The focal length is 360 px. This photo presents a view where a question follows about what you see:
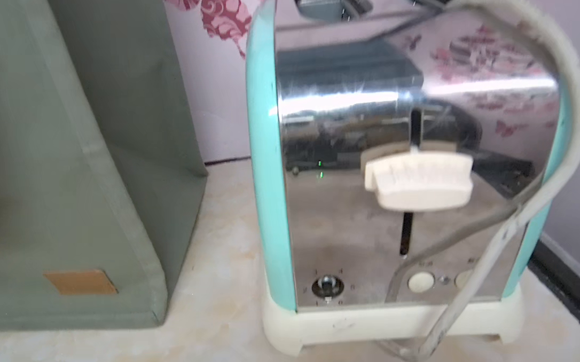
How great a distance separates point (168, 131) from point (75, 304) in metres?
0.18

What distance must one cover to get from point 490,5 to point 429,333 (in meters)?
0.17

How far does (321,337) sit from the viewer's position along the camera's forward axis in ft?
0.77

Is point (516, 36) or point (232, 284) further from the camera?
point (232, 284)

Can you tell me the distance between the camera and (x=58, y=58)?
19.6cm

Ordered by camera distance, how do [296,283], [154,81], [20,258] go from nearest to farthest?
[296,283]
[20,258]
[154,81]

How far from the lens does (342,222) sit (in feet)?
0.67

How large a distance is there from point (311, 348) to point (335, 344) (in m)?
0.02

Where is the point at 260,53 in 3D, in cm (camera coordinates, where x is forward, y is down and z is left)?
(19.6, -6.3, 1.6)

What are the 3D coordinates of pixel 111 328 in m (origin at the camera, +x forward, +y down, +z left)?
(0.285, 0.114, 0.147)

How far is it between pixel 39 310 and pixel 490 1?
0.38m

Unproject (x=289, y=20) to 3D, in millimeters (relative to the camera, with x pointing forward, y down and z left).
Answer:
(215, -86, 1)

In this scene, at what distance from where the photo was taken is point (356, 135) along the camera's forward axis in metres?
0.18

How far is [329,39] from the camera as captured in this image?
19.3cm

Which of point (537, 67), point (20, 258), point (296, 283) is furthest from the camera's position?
point (20, 258)

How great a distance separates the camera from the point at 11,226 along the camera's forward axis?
0.811ft

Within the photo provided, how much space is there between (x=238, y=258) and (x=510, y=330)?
0.740 feet

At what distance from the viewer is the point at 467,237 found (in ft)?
0.65

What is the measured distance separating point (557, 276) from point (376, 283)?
21.0cm

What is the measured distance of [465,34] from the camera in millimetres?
188

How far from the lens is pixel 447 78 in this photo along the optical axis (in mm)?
180

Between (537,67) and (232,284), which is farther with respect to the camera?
(232,284)

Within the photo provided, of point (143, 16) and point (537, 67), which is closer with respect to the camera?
point (537, 67)
